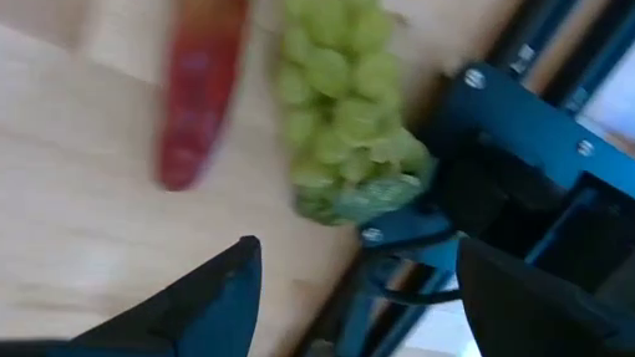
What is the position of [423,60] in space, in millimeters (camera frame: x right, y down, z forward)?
(57, -63, 215)

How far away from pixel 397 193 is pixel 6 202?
200 millimetres

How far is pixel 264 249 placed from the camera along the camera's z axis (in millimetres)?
253

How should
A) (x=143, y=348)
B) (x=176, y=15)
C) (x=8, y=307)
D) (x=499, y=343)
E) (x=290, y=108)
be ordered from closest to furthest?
(x=143, y=348), (x=499, y=343), (x=176, y=15), (x=290, y=108), (x=8, y=307)

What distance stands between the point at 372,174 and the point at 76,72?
0.480 ft

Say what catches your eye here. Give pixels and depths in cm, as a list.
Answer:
- red chili (202, 86): 18.1 cm

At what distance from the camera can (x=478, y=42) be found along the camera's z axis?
0.216 meters

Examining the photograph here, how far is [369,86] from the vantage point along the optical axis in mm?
182

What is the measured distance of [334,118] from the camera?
7.55 inches

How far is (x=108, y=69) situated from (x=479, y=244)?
0.175m

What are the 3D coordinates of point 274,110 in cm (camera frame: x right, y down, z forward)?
(-2.2, -3.6, 21.2)

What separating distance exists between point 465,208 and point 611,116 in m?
0.147

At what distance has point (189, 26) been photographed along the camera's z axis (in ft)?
0.567

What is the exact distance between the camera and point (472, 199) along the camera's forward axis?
20.4cm

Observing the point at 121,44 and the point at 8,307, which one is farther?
the point at 8,307

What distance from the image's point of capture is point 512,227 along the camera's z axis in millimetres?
188

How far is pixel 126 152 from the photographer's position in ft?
0.673

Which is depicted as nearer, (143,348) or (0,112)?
(143,348)
